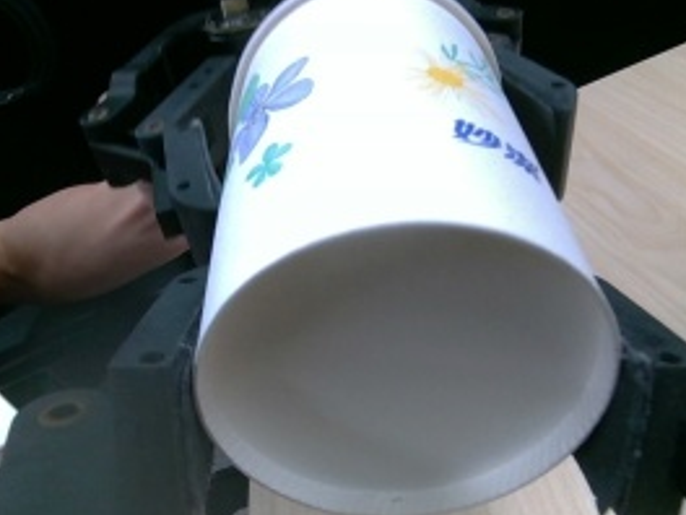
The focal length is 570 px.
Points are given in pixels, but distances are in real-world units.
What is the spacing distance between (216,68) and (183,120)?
29mm

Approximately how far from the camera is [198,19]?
7.07 inches

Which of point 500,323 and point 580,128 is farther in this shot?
point 580,128

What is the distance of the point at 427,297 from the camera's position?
6.2 cm

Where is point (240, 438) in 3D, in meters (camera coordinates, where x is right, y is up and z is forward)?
(-0.013, -0.023, 0.070)

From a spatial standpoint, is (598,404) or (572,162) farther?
(572,162)

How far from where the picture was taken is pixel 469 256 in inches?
2.29

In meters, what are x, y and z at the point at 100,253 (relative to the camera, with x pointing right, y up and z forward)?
(-0.167, 0.003, 0.384)

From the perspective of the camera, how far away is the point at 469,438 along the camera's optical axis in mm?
72

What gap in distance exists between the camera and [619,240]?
1.048ft

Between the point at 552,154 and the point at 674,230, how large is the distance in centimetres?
23.8

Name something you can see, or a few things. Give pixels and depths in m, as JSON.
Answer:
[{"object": "paper cup", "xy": [401, 300], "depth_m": 0.062}]

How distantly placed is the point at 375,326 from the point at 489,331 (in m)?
0.013

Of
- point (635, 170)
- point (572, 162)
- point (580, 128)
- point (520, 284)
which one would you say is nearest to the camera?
point (520, 284)

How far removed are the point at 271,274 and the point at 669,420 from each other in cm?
5.2

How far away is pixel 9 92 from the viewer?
1.061m

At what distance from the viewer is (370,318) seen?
0.206 feet

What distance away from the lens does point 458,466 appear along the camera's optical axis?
74 mm
